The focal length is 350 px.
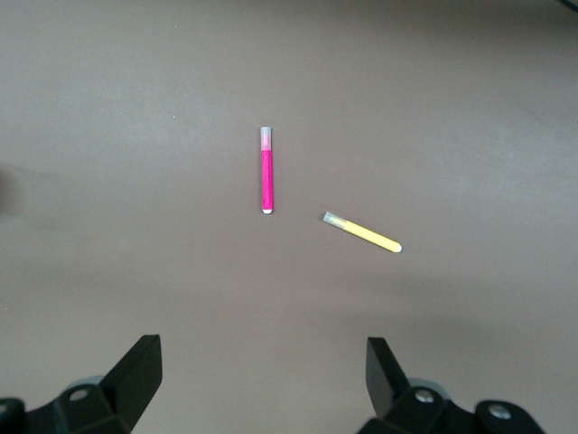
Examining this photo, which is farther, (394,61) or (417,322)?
(417,322)

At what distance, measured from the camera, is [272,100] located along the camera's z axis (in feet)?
1.779

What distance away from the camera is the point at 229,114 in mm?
546

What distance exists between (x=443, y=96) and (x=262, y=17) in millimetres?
304

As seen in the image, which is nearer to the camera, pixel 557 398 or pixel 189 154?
pixel 189 154

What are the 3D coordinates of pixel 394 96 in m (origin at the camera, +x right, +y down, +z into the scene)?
(0.159, -0.189, 0.539)

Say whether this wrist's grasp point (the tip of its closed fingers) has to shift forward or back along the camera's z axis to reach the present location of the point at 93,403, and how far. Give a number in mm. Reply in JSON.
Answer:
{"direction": "back", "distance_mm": 61}

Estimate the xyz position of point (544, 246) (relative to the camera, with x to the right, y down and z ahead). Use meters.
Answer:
(0.410, 0.045, 0.562)

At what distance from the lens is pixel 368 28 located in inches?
20.82

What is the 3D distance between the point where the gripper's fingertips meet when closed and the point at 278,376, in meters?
0.477

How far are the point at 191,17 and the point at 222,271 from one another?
0.399m

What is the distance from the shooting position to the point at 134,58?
53.8cm

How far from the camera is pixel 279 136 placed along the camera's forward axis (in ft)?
1.799

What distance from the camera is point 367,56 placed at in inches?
20.99

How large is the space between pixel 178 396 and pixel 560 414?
654 millimetres

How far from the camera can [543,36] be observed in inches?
20.73

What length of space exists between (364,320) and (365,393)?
0.430 ft

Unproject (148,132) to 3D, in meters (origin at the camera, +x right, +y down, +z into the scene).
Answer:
(-0.226, -0.136, 0.550)

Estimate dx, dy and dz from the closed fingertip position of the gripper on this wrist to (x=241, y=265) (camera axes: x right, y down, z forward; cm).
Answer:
(-7.0, 1.7, 40.8)

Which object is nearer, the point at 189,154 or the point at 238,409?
the point at 189,154

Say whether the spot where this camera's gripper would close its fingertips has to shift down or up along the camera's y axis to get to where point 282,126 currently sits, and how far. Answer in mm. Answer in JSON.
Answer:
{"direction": "up", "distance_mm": 204}

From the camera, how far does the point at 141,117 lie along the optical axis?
0.548 meters

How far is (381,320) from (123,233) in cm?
44.8

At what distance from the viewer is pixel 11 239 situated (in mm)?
572

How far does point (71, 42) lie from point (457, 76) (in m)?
0.599
